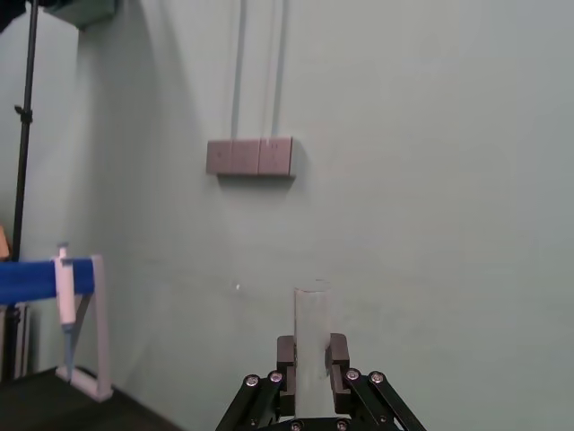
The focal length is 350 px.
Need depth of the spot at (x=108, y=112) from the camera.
That's 1.26 m.

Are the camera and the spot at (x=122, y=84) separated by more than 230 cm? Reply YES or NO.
NO

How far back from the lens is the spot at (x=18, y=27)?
The camera is 1.68 m from the spot at (x=18, y=27).

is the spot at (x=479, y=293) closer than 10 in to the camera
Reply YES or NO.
NO

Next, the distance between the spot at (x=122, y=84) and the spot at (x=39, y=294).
Around 0.86 m, point to point.

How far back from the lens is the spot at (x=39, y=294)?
Roughly 0.62 m.

